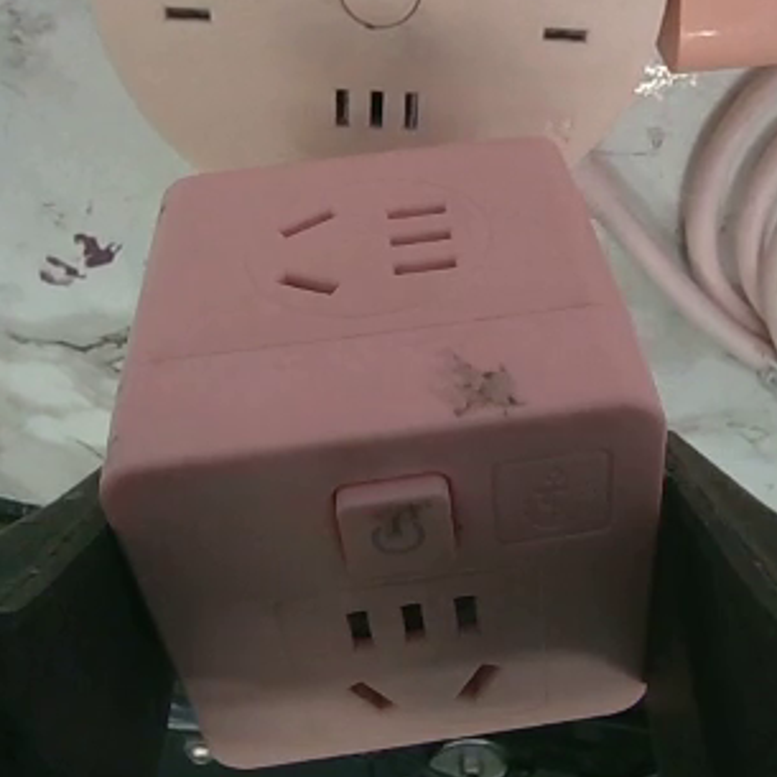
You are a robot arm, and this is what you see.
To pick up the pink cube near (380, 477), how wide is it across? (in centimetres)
5.7
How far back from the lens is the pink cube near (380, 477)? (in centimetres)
10.2
